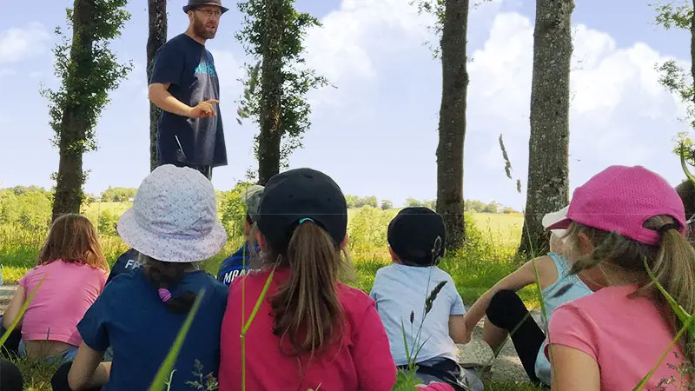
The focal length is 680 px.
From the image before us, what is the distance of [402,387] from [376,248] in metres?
10.3

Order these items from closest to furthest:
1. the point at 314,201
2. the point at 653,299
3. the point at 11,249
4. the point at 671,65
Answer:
the point at 653,299 → the point at 314,201 → the point at 11,249 → the point at 671,65

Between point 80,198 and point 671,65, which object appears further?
point 671,65

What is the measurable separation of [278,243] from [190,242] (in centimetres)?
30

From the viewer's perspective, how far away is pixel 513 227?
10.2 meters

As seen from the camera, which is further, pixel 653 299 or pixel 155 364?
pixel 155 364

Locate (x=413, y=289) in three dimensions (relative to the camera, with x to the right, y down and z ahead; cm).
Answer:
(27, 39, 281)

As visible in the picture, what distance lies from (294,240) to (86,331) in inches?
27.8

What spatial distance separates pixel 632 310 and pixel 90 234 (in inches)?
107

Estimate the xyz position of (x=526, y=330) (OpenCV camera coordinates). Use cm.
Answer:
(79, 59, 300)

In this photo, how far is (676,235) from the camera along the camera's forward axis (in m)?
1.58

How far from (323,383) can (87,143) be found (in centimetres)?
1433

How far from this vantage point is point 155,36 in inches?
453

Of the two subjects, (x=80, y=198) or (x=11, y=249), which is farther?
(x=80, y=198)

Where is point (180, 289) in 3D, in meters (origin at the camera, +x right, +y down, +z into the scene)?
(-0.48, 0.27, 1.97)

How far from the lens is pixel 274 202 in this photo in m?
1.90

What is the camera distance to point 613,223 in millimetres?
1676

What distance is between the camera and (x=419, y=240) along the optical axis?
291cm

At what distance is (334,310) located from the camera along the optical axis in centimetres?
177

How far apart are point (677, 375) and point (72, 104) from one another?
1496cm

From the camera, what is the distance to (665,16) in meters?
18.7

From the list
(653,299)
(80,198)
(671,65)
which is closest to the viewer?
(653,299)

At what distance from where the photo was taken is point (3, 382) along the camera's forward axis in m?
2.08
